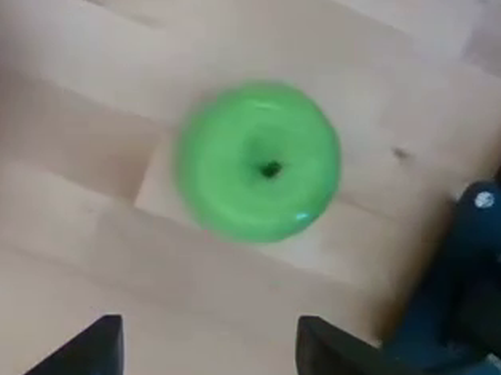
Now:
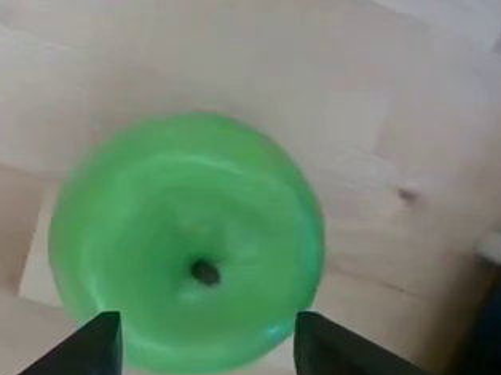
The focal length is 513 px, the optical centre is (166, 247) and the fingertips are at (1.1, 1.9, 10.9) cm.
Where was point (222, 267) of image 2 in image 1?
[279, 169]
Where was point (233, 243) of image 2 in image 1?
[287, 156]
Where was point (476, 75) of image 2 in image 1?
[446, 76]
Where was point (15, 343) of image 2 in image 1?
[128, 239]
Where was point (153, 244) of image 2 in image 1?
[240, 154]
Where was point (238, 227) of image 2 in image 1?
[291, 147]
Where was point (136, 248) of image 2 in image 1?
[233, 156]
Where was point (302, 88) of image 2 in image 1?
[333, 78]
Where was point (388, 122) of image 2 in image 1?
[389, 103]
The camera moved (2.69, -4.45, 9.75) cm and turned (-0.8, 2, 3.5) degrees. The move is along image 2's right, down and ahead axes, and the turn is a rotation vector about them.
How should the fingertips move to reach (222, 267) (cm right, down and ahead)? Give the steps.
Match in image 1: (279, 169)
Lens distortion: small
Corrected for the turn = (279, 169) rotated by (0.8, -2, -3.5) degrees = (255, 156)
Parallax in y = 156 - 267 = -111 px
Pixels from centre = 156 - 247 = -91 px
Depth = (focal length * move down - pixels from centre * move ahead) / parallax = (513 * (-4.45) - (-91) * 9.75) / (-111) = (-2282.85 - (-887.25)) / (-111) = -1395.6 / (-111) = 12.6 cm
Right of the camera = (x - centre x) * depth / focal length = (222 - 166) * 12.6 / 513 = 1.4 cm
Down from the camera = (y - centre y) * depth / focal length = (267 - 247) * 12.6 / 513 = 0.5 cm
Offset = (right, down, depth) - fingertips = (1.4, 0.5, 12.6) - (1.1, 1.9, 10.9) = (0.3, -1.4, 1.7) cm
If I closed now, would that point be between the fingertips? no
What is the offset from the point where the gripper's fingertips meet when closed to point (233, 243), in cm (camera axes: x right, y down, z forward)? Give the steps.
Match in image 1: (287, 156)
Lens distortion: small
Corrected for the turn = (287, 156) rotated by (0.8, -2, -3.5) degrees = (263, 143)
Parallax in y = 143 - 243 = -100 px
Pixels from centre = 143 - 247 = -104 px
Depth = (focal length * move down - pixels from centre * move ahead) / parallax = (513 * (-4.45) - (-104) * 9.75) / (-100) = (-2282.85 - (-1014)) / (-100) = -1268.85 / (-100) = 12.7 cm
Right of the camera = (x - centre x) * depth / focal length = (233 - 166) * 12.7 / 513 = 1.7 cm
Down from the camera = (y - centre y) * depth / focal length = (243 - 247) * 12.7 / 513 = -0.1 cm
Offset = (right, down, depth) - fingertips = (1.7, -0.1, 12.7) - (1.1, 1.9, 10.9) = (0.6, -2.0, 1.8) cm
If I closed now, would that point be between the fingertips? no
